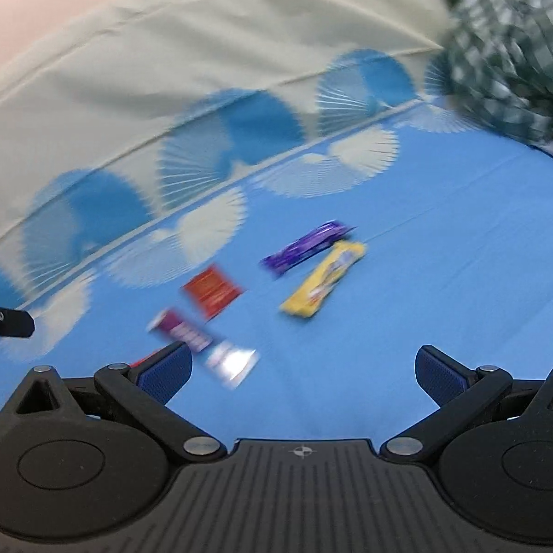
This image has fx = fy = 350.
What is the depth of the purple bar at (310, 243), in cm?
43.9
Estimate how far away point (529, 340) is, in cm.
26.5
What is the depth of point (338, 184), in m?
0.529
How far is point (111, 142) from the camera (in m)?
0.476
